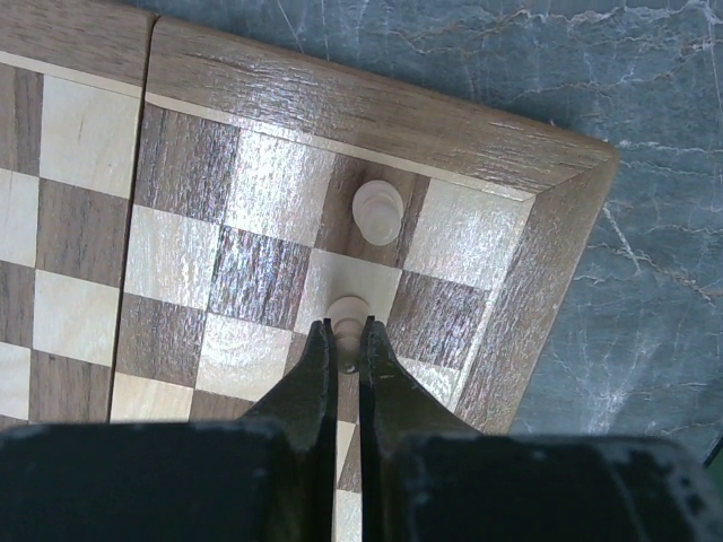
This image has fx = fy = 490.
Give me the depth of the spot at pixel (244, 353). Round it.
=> 17 centimeters
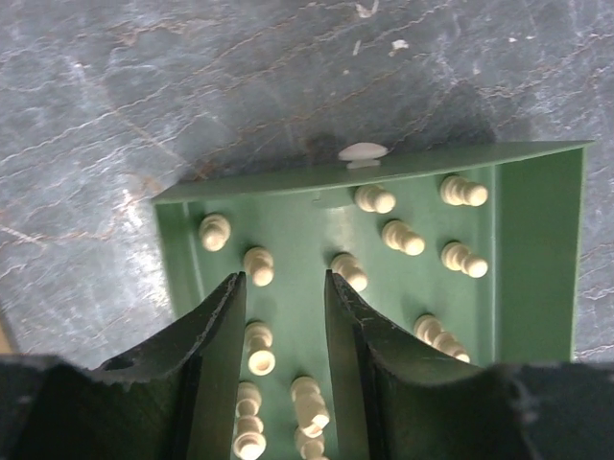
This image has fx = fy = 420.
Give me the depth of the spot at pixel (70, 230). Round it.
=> 21 centimeters
